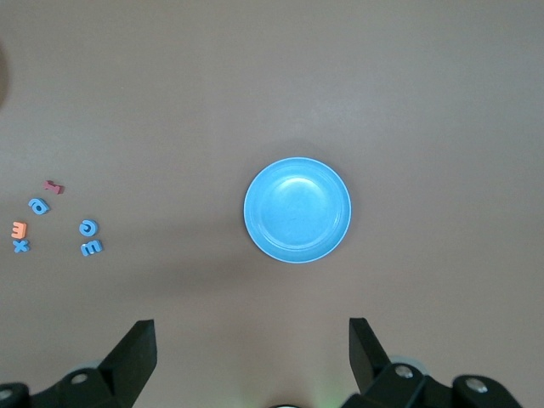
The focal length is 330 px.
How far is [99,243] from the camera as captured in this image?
64.3 centimetres

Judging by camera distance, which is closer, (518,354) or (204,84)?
(204,84)

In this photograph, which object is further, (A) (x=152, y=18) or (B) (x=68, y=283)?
(B) (x=68, y=283)

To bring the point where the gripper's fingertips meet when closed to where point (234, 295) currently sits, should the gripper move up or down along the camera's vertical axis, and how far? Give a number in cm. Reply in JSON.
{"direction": "down", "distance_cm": 12.0}

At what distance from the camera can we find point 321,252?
0.619 metres

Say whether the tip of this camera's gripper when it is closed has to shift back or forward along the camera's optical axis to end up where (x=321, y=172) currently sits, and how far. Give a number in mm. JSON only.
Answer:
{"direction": "forward", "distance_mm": 447}

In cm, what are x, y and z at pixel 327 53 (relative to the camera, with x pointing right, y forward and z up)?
(9.7, 59.3, 27.4)

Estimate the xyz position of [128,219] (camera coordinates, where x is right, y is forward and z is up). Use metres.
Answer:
(-0.283, 0.639, -0.028)

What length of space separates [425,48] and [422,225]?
32.5 cm

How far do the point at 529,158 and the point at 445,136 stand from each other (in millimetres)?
163

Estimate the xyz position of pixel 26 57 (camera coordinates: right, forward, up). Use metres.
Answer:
(-0.457, 0.603, 0.274)

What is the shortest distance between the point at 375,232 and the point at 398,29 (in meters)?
0.372

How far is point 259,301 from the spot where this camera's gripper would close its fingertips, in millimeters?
510

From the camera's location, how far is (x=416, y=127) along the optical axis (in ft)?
1.991

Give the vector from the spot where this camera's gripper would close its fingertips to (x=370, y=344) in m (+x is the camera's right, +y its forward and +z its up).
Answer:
(0.047, -0.041, 0.007)

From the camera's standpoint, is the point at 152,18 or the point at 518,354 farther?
the point at 518,354

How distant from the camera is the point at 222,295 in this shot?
655 mm

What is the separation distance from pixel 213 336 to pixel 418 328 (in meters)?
0.414

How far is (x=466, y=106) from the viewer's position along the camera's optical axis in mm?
600

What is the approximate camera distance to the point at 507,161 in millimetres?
610

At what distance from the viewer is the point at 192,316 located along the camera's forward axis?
26.08 inches

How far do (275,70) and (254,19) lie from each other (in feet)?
0.318

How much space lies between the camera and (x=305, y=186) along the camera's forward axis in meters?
0.620

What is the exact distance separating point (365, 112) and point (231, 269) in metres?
0.393

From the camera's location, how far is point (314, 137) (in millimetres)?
613
